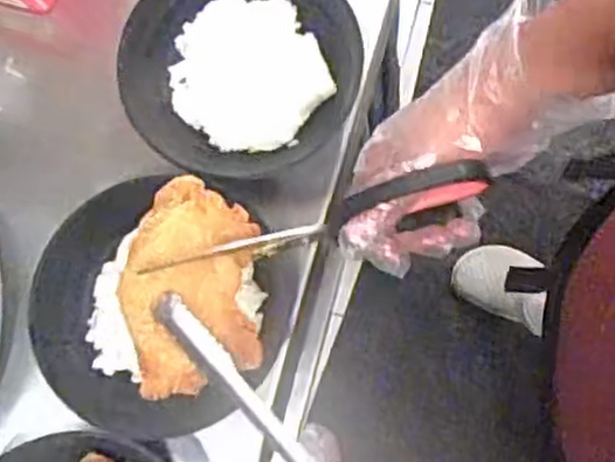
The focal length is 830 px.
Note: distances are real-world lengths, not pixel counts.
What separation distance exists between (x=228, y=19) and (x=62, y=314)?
264 millimetres

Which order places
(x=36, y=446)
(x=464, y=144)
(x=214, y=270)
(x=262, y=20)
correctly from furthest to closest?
1. (x=262, y=20)
2. (x=36, y=446)
3. (x=214, y=270)
4. (x=464, y=144)

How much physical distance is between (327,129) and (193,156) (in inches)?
4.16

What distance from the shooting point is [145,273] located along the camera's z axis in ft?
1.670

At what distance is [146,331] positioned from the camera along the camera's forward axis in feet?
1.639

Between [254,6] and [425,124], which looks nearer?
[425,124]

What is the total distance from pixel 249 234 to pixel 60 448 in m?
0.231

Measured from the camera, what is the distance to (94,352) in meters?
0.641

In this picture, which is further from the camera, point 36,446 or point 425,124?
point 36,446

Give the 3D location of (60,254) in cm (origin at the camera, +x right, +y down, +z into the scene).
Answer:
(-18.4, 1.6, 64.5)

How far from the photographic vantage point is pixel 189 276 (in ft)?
1.653

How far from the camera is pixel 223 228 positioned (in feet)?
1.683

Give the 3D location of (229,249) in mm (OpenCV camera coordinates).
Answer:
(-45, 10, 502)

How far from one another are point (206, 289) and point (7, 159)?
14.29 inches

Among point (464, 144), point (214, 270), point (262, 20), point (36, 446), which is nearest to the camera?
point (464, 144)

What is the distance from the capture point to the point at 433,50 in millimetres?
1558

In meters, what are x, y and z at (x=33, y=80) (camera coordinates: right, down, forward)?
(-0.252, -0.141, 0.789)

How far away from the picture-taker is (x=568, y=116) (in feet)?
1.492

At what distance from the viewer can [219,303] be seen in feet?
1.625

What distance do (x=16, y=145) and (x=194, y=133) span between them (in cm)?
21.0

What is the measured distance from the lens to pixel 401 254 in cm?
53.2
